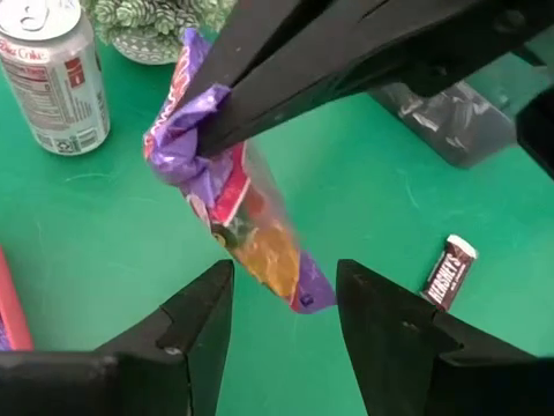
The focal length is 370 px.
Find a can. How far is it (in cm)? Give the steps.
Pixel: (51, 74)
Opposite edges: (9, 83), (99, 62)
Size in the image = √((99 − 9)² + (83 − 62)²) = 92 px
Real size ≈ 6.1 cm
Depth = focal length × real size ÷ size in the image = 370 × 6.1 ÷ 92 = 24.5 cm
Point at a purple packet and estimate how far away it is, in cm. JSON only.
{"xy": [239, 201], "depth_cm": 9.1}
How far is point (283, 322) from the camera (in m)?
0.304
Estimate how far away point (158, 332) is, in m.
0.063
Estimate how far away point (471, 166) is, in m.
0.400
